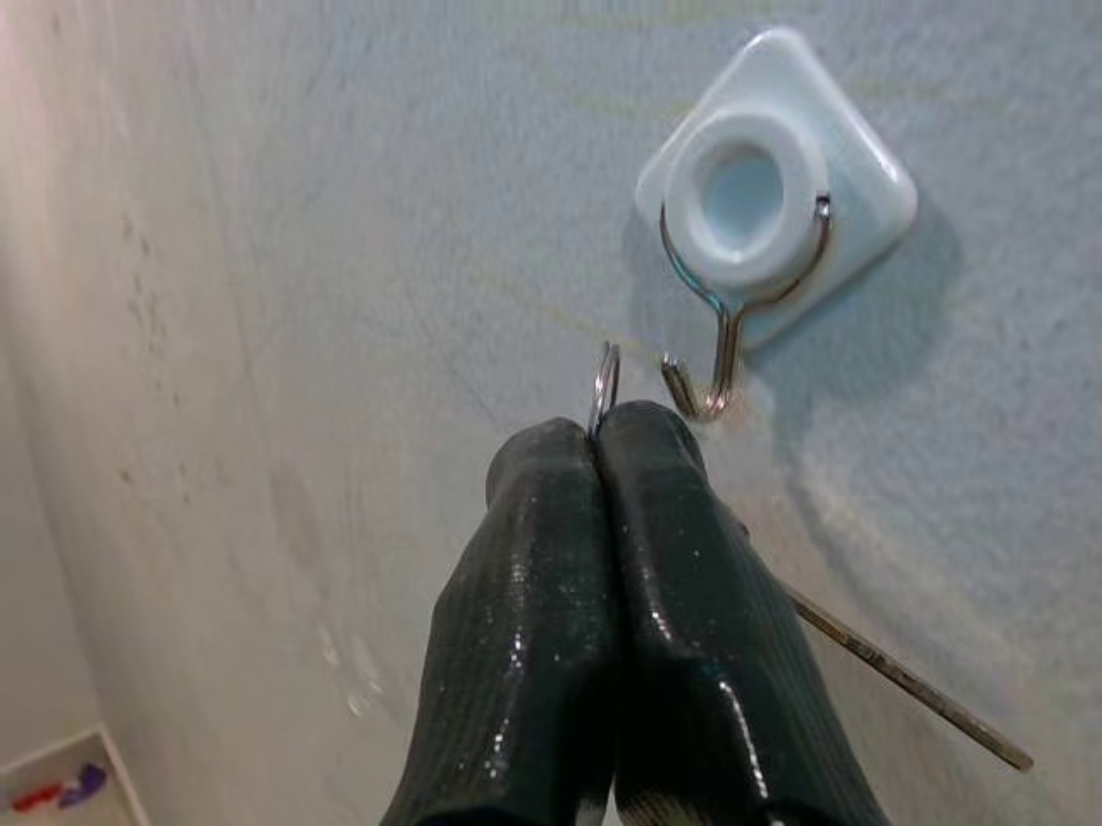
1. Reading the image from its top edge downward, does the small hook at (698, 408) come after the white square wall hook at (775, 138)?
yes
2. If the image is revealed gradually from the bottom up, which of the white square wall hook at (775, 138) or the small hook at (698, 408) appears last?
the white square wall hook
